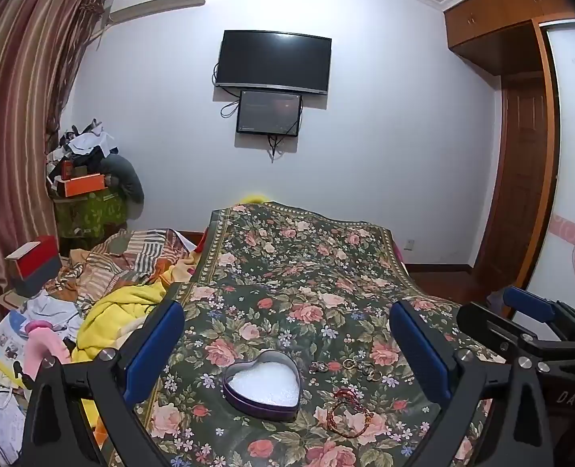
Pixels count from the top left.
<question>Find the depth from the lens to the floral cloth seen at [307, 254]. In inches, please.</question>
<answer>31.6 in from the camera.</answer>
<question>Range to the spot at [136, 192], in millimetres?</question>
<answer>1512 mm.</answer>
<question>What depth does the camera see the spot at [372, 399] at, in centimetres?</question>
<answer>27.5 cm or so.</answer>
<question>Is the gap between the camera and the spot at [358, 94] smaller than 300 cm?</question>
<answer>Yes.</answer>
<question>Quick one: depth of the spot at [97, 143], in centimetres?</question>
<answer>Approximately 115.1 cm.</answer>
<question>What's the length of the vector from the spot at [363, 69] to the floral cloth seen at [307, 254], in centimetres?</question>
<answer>I get 146.7 cm.</answer>
